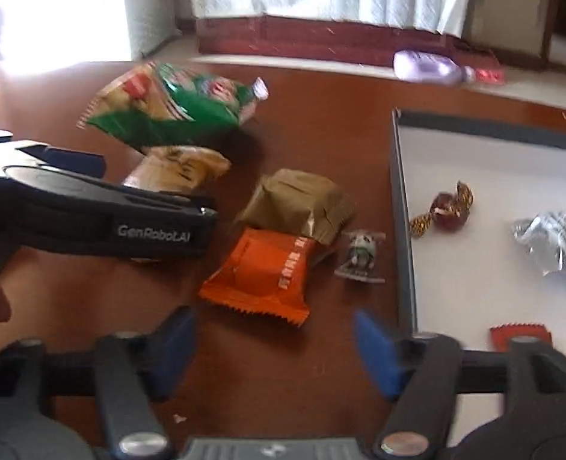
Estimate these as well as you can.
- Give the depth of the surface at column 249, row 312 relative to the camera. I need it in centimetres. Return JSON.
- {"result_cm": 20.7}
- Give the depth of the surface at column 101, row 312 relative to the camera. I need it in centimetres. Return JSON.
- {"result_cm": 21.7}
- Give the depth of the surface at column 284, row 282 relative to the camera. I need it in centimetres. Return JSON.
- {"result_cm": 21.0}
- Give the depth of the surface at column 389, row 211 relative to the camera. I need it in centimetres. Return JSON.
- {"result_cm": 28.2}
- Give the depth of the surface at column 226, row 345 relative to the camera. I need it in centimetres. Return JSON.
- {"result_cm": 20.4}
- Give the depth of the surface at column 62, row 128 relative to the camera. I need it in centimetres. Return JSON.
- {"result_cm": 38.9}
